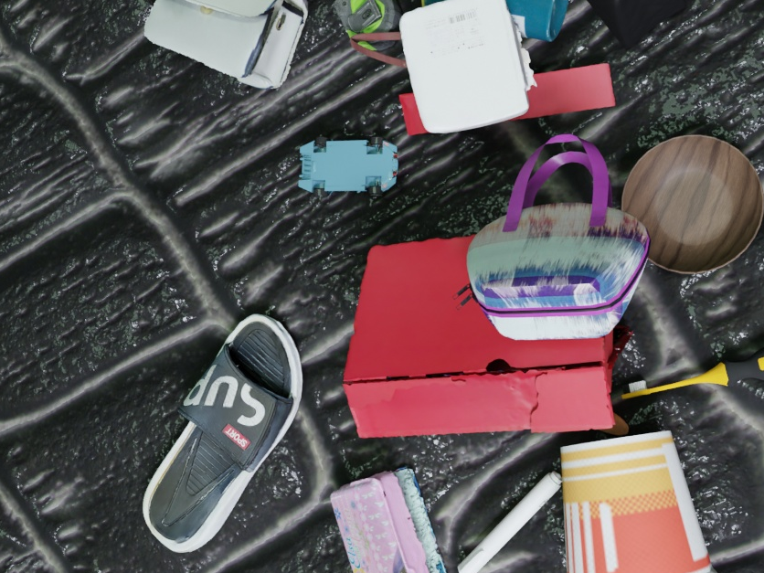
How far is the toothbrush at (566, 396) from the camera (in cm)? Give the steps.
Edge pixels: (489, 377), (607, 378)
Real size across the line of sight: about 10.7 cm
Size in the image = sqrt((607 - 489)^2 + (378 - 377)^2) = 118 px
Focal length: about 840 px
Depth = focal length * real size / size in the image = 840 * 10.7 / 118 = 76.2 cm
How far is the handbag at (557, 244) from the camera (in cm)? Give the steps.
Edge pixels: (561, 134), (561, 340)
Real size across the line of sight: about 15.9 cm
Size in the image = 340 - 134 = 206 px
Depth = focal length * real size / size in the image = 840 * 15.9 / 206 = 64.8 cm
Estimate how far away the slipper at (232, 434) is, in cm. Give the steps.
Edge pixels: (289, 332), (153, 535)
Real size across the line of sight: about 24.6 cm
Size in the image = sqrt((289 - 153)^2 + (535 - 332)^2) = 244 px
Depth = focal length * real size / size in the image = 840 * 24.6 / 244 = 84.7 cm
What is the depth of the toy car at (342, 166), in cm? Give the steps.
Edge pixels: (300, 160), (398, 165)
Real size across the line of sight: about 9.8 cm
Size in the image = sqrt((398 - 300)^2 + (165 - 160)^2) = 98 px
Depth = focal length * real size / size in the image = 840 * 9.8 / 98 = 84.0 cm
